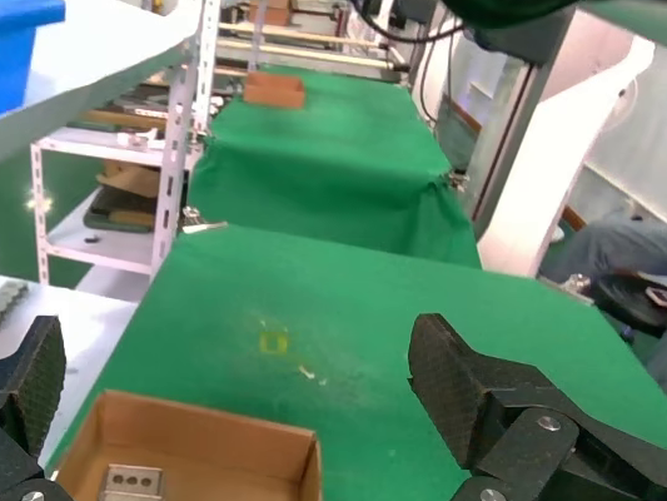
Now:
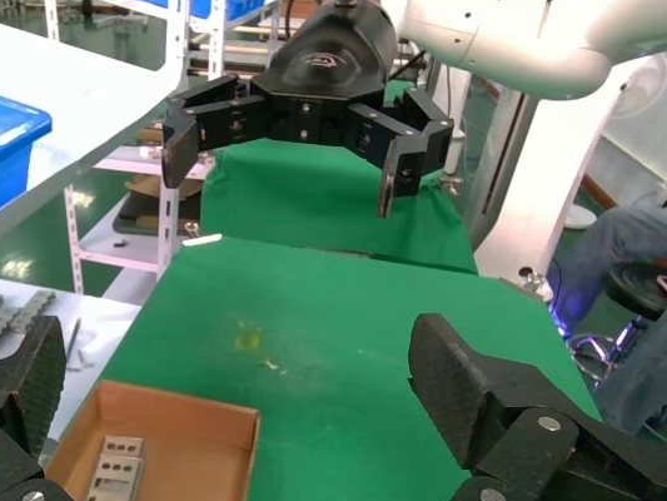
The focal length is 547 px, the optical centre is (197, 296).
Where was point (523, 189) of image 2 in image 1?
[516, 195]
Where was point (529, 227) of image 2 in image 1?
[520, 235]
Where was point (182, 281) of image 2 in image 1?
[186, 272]
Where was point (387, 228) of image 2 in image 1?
[388, 227]
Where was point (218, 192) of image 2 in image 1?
[207, 182]
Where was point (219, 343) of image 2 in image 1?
[241, 345]
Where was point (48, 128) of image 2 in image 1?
[59, 12]
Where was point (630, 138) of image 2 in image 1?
[596, 156]
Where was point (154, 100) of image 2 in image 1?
[171, 41]
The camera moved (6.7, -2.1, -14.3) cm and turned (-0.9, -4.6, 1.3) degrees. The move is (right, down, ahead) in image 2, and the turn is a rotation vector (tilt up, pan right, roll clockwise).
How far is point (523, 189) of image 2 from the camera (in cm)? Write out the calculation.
Same point in image 1: (516, 195)
Lens distortion: small
With the camera's turn undone = (516, 195) rotated by (0.9, 4.6, -1.3) degrees = (576, 172)
Disparity in x = 576 - 523 = 53 px
Pixels from centre = 576 - 197 = 379 px
Depth = (focal length * move right - pixels from centre * move ahead) / disparity = (547 * 6.7 - 379 * (-14.3)) / 53 = (3664.9 - (-5419.7)) / 53 = 9084.6 / 53 = 171.4 cm
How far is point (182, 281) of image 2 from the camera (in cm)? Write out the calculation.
Same point in image 1: (186, 272)
Lens distortion: small
With the camera's turn undone = (186, 272) rotated by (0.9, 4.6, -1.3) degrees = (229, 263)
Disparity in x = 229 - 182 = 47 px
Pixels from centre = 229 - 197 = 32 px
Depth = (focal length * move right - pixels from centre * move ahead) / disparity = (547 * 6.7 - 32 * (-14.3)) / 47 = (3664.9 - (-457.6)) / 47 = 4122.5 / 47 = 87.7 cm
